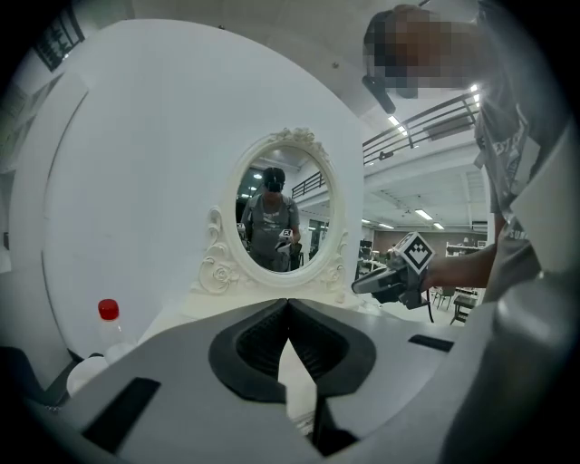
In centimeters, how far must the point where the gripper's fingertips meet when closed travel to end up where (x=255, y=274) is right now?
43.0

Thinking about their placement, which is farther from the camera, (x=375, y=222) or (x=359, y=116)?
(x=375, y=222)

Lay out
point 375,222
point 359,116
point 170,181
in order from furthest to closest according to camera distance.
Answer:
point 375,222 → point 359,116 → point 170,181

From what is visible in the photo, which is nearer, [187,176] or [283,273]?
[187,176]

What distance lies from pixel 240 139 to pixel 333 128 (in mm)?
525

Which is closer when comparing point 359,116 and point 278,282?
point 278,282

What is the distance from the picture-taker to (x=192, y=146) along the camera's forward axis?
15.95 inches

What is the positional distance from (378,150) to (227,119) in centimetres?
353.3

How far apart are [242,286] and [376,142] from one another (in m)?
4.172

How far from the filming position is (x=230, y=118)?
0.438m

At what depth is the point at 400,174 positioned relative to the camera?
212.8 centimetres

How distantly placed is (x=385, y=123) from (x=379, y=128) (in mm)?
233

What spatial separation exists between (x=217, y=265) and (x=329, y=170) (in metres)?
0.641

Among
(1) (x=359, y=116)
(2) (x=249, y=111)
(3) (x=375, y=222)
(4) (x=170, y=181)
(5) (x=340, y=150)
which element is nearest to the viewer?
(4) (x=170, y=181)

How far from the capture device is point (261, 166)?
0.533m

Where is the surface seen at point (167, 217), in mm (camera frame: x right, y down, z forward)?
(-435, -50, 393)

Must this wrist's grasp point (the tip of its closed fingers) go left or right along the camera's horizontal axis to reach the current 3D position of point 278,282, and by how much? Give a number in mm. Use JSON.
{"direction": "left", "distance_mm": 50}

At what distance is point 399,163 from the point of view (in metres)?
2.060

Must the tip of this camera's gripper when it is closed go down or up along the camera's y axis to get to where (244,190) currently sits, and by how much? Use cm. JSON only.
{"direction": "up", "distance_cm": 21.4}

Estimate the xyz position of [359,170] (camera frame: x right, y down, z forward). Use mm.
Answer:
(434, -377, 750)

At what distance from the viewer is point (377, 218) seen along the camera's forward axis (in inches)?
168.97

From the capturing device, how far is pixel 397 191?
9.463ft

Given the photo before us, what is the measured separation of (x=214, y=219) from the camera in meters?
0.445

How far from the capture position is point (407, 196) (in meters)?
2.942

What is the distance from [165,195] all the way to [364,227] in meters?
4.995

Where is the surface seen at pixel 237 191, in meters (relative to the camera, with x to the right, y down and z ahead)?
(-0.192, -0.151, 0.485)

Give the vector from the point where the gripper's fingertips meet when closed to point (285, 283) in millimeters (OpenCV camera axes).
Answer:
(-21, 161, 437)
